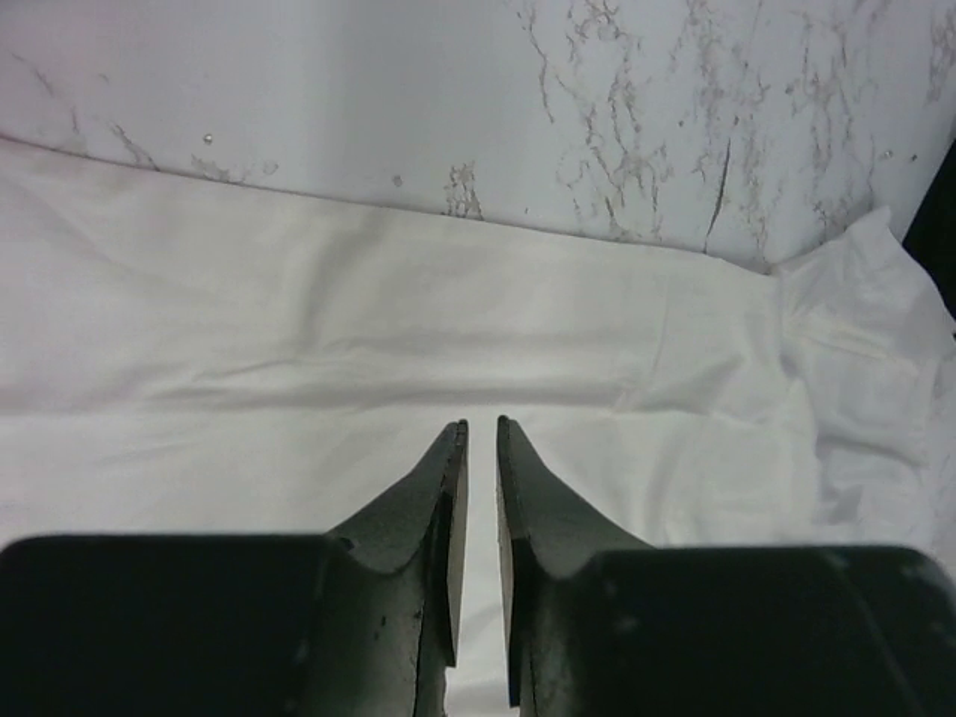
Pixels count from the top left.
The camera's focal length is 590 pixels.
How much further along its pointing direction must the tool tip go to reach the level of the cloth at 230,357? 9.0 cm
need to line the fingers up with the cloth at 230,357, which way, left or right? left
